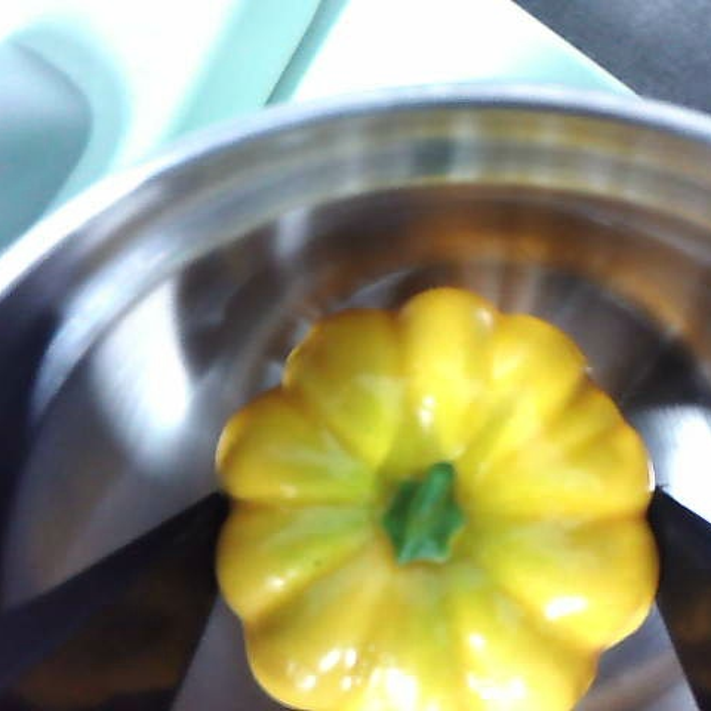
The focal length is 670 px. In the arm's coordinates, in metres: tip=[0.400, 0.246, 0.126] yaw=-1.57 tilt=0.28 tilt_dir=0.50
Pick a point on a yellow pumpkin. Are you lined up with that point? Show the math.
Yellow pumpkin: pixel (437, 491)
Going straight down, the gripper lands at: (439, 513)
Error right in the picture ≈ 0.002 m
Error up in the picture ≈ 0.011 m
Picture right, in the arm's axes = (cos(yaw), sin(yaw)) = (cos(-1.57), sin(-1.57)) = (0.001, -1.000)
Picture up, in the arm's axes = (-sin(yaw), cos(yaw)) = (1.000, 0.001)
Move = error right · picture right + error up · picture up = 0.002 · (0.001, -1.000) + 0.011 · (1.000, 0.001) = (0.011, -0.002) m
New position = tip + move = (0.400, 0.246) + (0.011, -0.002) = (0.411, 0.244) m
Distance to move = √(0.011² + (-0.002)²) = 0.011 m
Lined up (within 0.02 m)? 0.011 < 0.02, so yes
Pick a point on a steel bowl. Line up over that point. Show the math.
Steel bowl: pixel (437, 141)
Going straight down, the gripper lands at: (439, 513)
Error right in the picture ≈ -0.002 m
Error up in the picture ≈ 0.067 m
Picture right, in the arm's axes = (cos(yaw), sin(yaw)) = (cos(-1.57), sin(-1.57)) = (0.001, -1.000)
Picture up, in the arm's axes = (-sin(yaw), cos(yaw)) = (1.000, 0.001)
Move = error right · picture right + error up · picture up = -0.002 · (0.001, -1.000) + 0.067 · (1.000, 0.001) = (0.067, 0.002) m
New position = tip + move = (0.400, 0.246) + (0.067, 0.002) = (0.467, 0.248) m
Distance to move = √(0.067² + 0.002²) = 0.067 m
Already lined up (within 0.02 m)? 0.067 ≥ 0.02, so no
